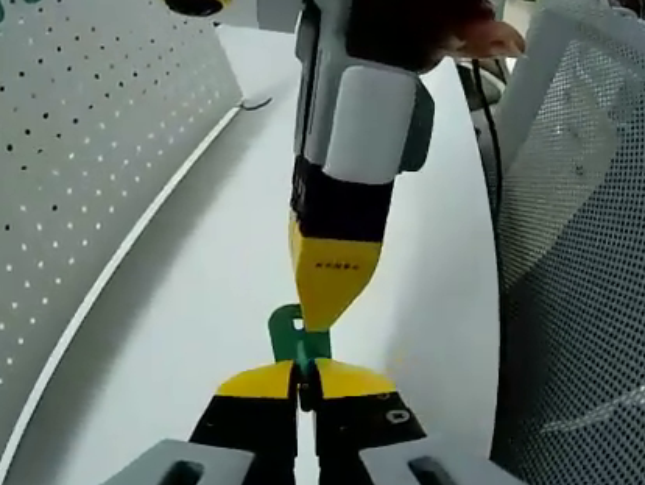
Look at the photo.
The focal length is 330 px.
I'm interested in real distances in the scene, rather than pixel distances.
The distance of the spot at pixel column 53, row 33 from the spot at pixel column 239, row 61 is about sixty-one centimetres.
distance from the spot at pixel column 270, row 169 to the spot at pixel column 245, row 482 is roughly thirty-four centimetres
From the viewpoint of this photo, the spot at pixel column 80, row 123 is twenty-five centimetres away.
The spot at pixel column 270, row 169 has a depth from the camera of thirty-six centimetres.
